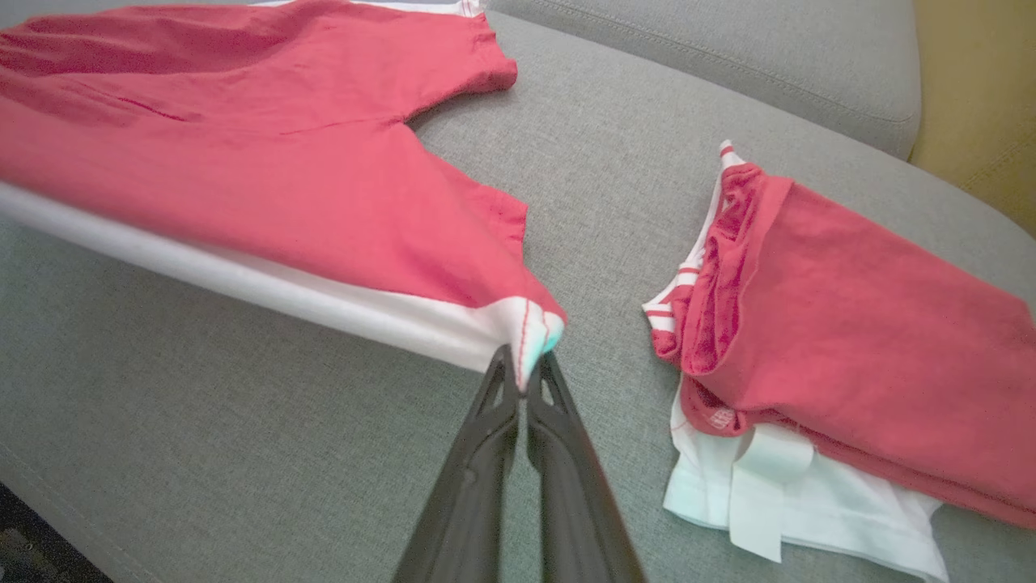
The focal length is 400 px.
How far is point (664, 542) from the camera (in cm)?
16.6
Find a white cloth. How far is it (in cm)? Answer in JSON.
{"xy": [776, 493], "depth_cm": 17.0}
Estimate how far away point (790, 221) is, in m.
0.196
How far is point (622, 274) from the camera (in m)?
0.217
